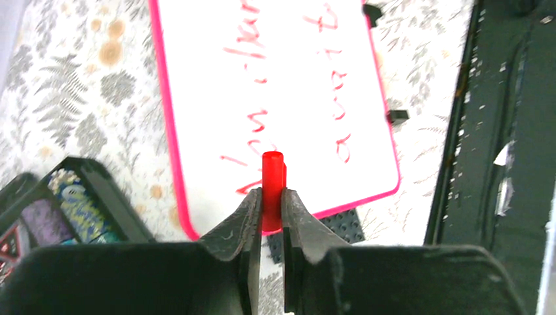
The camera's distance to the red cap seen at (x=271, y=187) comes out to 14.1 centimeters.
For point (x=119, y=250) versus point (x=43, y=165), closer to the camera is point (x=119, y=250).
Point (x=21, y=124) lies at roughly 46.4 centimeters from the camera.
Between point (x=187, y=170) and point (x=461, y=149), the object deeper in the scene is point (x=461, y=149).
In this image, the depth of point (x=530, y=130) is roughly 35.9 centimeters.
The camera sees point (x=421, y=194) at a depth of 37.4 centimeters.
